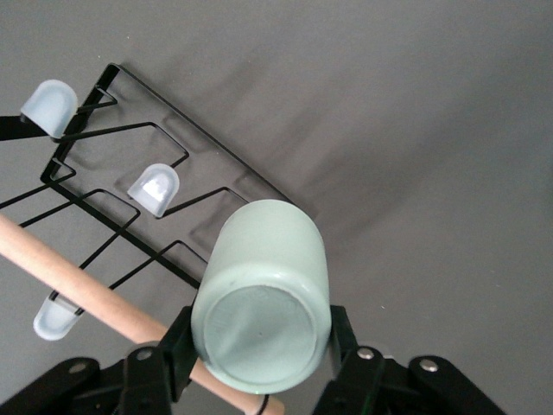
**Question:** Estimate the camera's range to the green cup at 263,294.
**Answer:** About 0.126 m.

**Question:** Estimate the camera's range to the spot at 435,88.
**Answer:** About 0.305 m.

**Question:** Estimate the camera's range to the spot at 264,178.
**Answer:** About 0.322 m.

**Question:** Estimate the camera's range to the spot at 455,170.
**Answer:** About 0.326 m.

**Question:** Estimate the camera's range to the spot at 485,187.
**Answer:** About 0.331 m.

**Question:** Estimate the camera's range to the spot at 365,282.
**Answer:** About 0.354 m.

